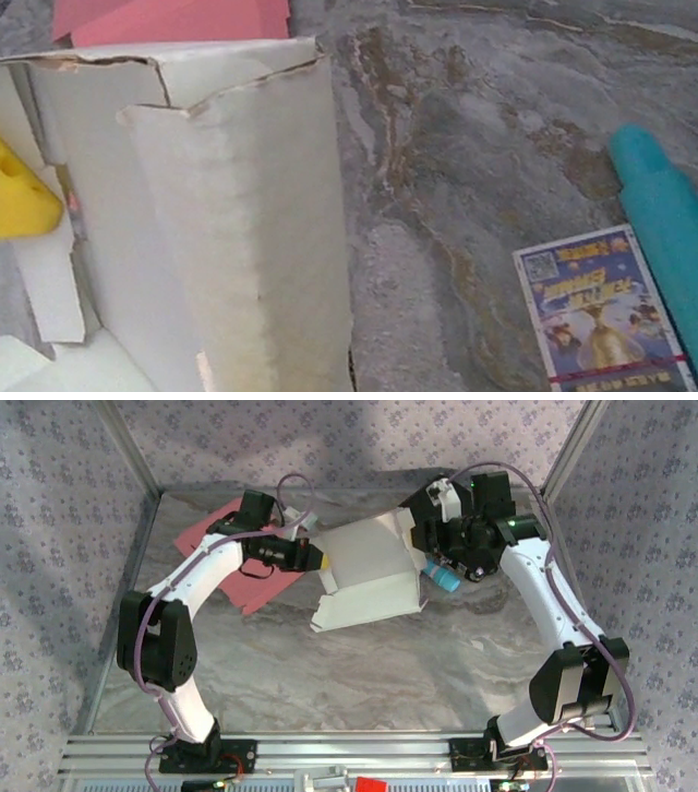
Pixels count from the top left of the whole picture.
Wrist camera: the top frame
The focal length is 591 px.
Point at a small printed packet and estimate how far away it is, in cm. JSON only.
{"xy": [603, 319], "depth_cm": 29.1}
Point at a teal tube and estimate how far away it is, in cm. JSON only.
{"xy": [686, 252], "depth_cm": 27.5}
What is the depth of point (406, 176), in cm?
38.9
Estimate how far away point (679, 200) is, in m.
0.285
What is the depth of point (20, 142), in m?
0.244
